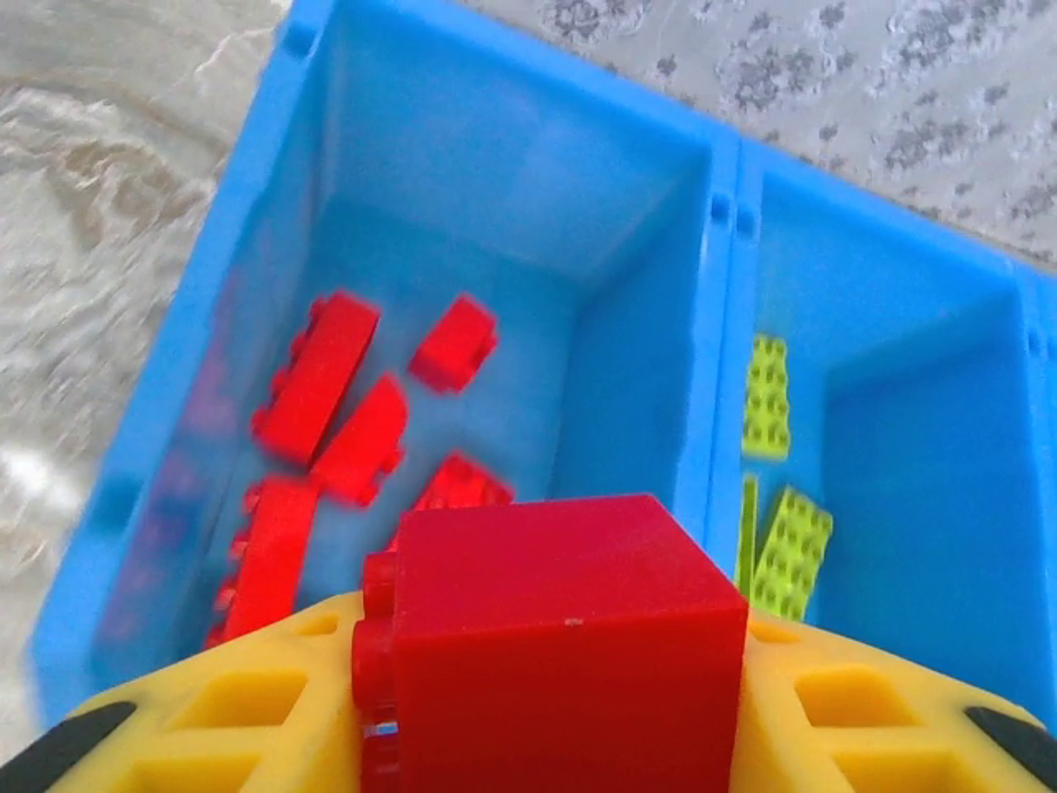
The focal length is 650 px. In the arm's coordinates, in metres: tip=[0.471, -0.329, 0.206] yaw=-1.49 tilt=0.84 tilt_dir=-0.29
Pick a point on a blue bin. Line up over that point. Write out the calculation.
Blue bin: at (426, 156)
Spot straight below the gripper: (545, 641)
Error right in the picture ≈ -0.002 m
Error up in the picture ≈ 0.174 m
Picture right, in the arm's axes = (cos(yaw), sin(yaw)) = (cos(-1.49), sin(-1.49)) = (0.081, -0.997)
Picture up, in the arm's axes = (-sin(yaw), cos(yaw)) = (0.997, 0.081)
Move = error right × picture right + error up × picture up = -0.002 × (0.081, -0.997) + 0.174 × (0.997, 0.081) = (0.173, 0.016) m
Target = tip + move = (0.471, -0.329) + (0.173, 0.016) = (0.644, -0.313) m
Distance to move = √(0.173² + 0.016²) = 0.174 m
Lined up before moving (within 0.02 m)? 0.174 ≥ 0.02, so no
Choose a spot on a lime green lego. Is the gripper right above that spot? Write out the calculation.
Lime green lego: at (801, 527)
Spot straight below the gripper: (545, 641)
Error right in the picture ≈ 0.201 m
Error up in the picture ≈ 0.044 m
Picture right, in the arm's axes = (cos(yaw), sin(yaw)) = (cos(-1.49), sin(-1.49)) = (0.081, -0.997)
Picture up, in the arm's axes = (-sin(yaw), cos(yaw)) = (0.997, 0.081)
Move = error right × picture right + error up × picture up = 0.201 × (0.081, -0.997) + 0.044 × (0.997, 0.081) = (0.060, -0.197) m
Target = tip + move = (0.471, -0.329) + (0.060, -0.197) = (0.531, -0.526) m
Distance to move = √(0.060² + (-0.197)²) = 0.206 m
Lined up (within 0.02 m)? 0.206 ≥ 0.02, so no
